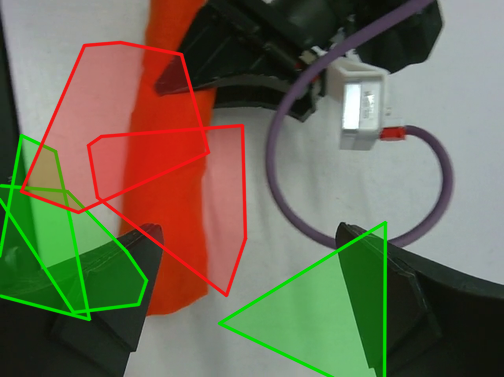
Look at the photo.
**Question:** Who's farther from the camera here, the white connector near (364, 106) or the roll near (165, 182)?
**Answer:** Out of the white connector near (364, 106) and the roll near (165, 182), the one further from the camera is the roll.

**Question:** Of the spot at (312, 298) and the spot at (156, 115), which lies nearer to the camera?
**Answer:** Looking at the spot at (312, 298) and the spot at (156, 115), the camera sits closer to the spot at (156, 115).

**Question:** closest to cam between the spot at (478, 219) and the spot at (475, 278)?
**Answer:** Between the spot at (478, 219) and the spot at (475, 278), the one closer to the camera is the spot at (475, 278).

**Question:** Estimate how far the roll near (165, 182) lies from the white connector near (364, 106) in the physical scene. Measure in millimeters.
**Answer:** The roll near (165, 182) lies at a distance from the white connector near (364, 106) of about 151 millimeters.

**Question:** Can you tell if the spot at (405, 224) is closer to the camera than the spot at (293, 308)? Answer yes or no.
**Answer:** no

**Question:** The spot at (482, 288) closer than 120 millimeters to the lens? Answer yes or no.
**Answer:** yes

